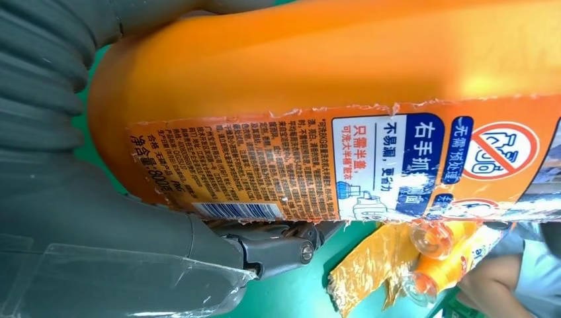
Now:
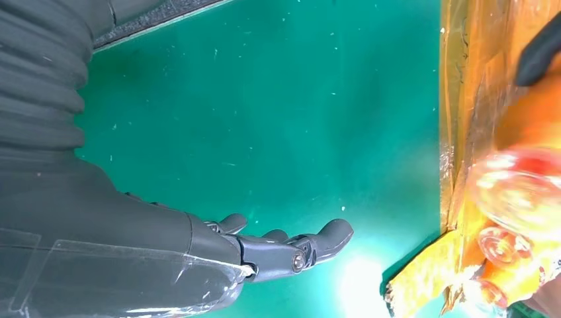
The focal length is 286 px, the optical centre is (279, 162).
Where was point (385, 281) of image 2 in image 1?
[326, 272]
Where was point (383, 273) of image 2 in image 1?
[324, 264]
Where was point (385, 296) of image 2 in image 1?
[327, 287]
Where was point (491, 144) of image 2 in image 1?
hidden
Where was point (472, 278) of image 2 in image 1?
[408, 272]
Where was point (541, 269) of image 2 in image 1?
[462, 258]
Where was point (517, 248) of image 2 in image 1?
[439, 236]
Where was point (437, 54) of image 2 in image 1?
hidden
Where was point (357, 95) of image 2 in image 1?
hidden
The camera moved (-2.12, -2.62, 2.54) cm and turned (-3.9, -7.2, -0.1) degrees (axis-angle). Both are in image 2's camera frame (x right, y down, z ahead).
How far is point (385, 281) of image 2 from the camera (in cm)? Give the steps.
Match in image 1: (326, 272)
Lens distortion: small
Without the rotation = (326, 272) rotated by (3.9, 7.2, 0.1) degrees = (362, 253)
Parallax in y = 253 - 281 = -28 px
Pixels from centre = 253 - 162 = 91 px
Depth = (focal length * move down - pixels from centre * move ahead) / parallax = (286 * (-2.62) - 91 * 2.54) / (-28) = (-749.32 - 231.14) / (-28) = -980.46 / (-28) = 35.0 cm
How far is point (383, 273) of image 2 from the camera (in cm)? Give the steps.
Match in image 1: (324, 264)
Lens distortion: small
Without the rotation = (324, 264) rotated by (3.9, 7.2, 0.1) degrees = (360, 245)
Parallax in y = 245 - 273 = -28 px
Pixels from centre = 245 - 162 = 83 px
Depth = (focal length * move down - pixels from centre * move ahead) / parallax = (286 * (-2.62) - 83 * 2.54) / (-28) = (-749.32 - 210.82) / (-28) = -960.14 / (-28) = 34.3 cm
